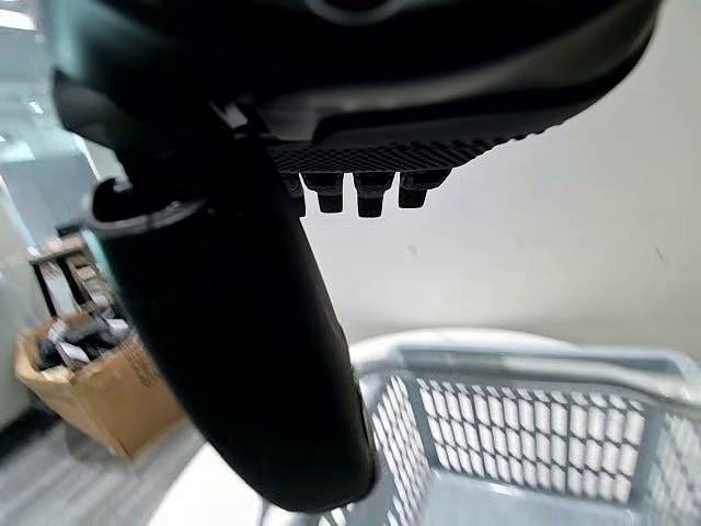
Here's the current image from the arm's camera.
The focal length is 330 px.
**Question:** Find the depth of point (144,365). (Unit: millimeters) Reply in plain English.
**Answer:** Estimated at 1134 mm.

**Question:** Find the depth of point (478,419). (Unit: millimeters) Reply in plain English.
**Answer:** Estimated at 359 mm.

**Question:** Find the depth of point (450,301). (Unit: millimeters) Reply in plain English.
**Answer:** Estimated at 701 mm.

**Question:** Find the depth of point (564,137). (Unit: millimeters) Reply in plain English.
**Answer:** Estimated at 527 mm.

